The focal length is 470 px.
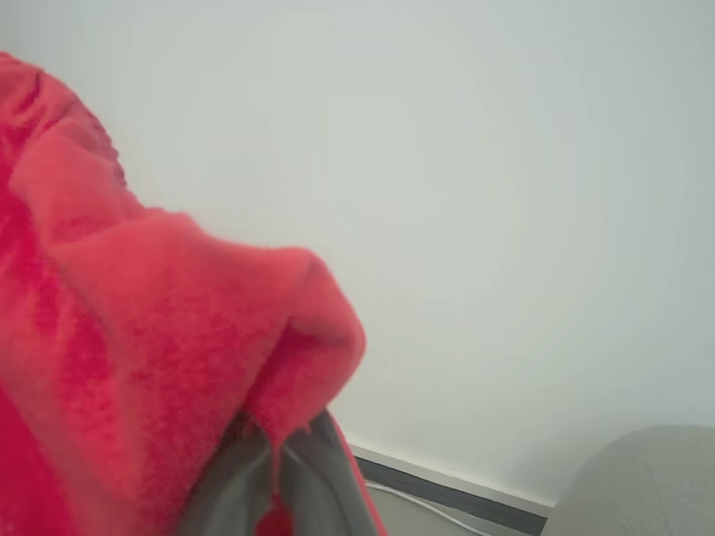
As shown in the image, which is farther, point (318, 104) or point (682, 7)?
point (318, 104)

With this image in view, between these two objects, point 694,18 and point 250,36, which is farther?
point 250,36

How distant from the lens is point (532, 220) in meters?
0.602

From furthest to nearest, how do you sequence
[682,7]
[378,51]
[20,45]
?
[20,45]
[378,51]
[682,7]

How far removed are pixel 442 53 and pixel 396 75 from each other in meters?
0.053

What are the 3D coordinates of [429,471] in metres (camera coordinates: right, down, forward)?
(0.115, 0.324, 0.751)

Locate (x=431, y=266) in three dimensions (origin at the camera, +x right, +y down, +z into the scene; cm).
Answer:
(9.2, -0.2, 65.0)

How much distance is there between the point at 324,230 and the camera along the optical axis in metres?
0.675

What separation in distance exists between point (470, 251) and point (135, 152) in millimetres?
519

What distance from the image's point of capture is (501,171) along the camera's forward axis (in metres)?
0.595

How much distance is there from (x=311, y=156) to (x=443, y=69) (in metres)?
0.183

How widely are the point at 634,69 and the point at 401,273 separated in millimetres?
316

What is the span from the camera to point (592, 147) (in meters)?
0.565

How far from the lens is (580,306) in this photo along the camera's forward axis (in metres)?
0.615

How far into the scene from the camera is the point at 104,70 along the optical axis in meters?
0.689

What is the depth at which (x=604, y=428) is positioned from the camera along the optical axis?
65.4 cm

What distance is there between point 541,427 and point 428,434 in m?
0.155

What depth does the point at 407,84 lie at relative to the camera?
593 mm

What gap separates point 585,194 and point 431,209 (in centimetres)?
16.4

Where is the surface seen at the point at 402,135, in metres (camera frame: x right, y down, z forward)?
(0.049, -0.158, 0.611)

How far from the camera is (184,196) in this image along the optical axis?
0.719 m

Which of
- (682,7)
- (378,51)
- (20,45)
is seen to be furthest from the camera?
(20,45)

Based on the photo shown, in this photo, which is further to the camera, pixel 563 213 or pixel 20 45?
pixel 20 45
